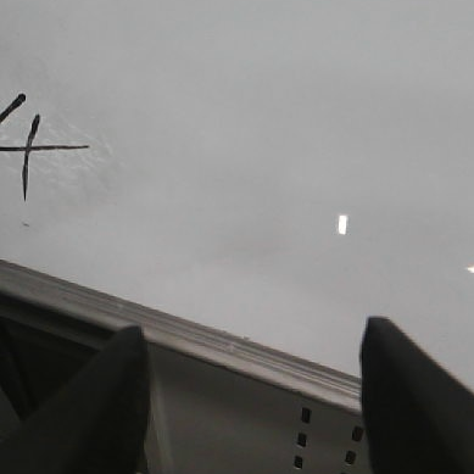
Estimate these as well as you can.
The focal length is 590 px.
Input: How far laterally do the gripper fingers have to travel to be aligned with the rail at (228, 350)?
Output: About 15 millimeters to the left, I think.
Input: What forward advance puts the fingertips level with the rail at (228, 350)?
Output: Looks like 194 millimeters.
